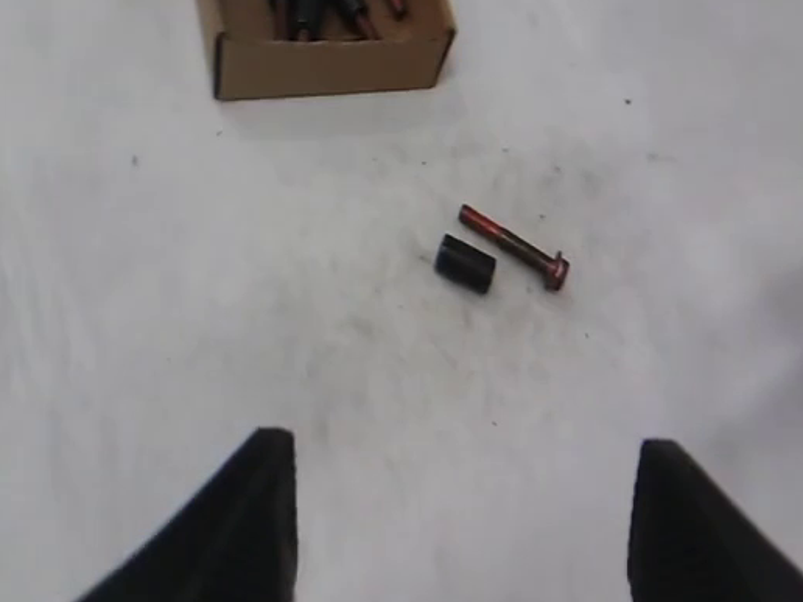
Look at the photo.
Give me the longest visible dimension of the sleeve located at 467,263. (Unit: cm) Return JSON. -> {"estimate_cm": 2.8}
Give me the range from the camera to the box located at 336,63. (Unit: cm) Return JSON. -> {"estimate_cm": 38.5}
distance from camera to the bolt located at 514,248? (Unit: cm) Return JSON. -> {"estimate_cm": 37.9}
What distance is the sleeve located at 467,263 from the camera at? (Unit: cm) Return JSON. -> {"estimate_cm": 35.7}
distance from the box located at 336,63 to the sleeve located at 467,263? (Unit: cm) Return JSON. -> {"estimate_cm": 12.3}
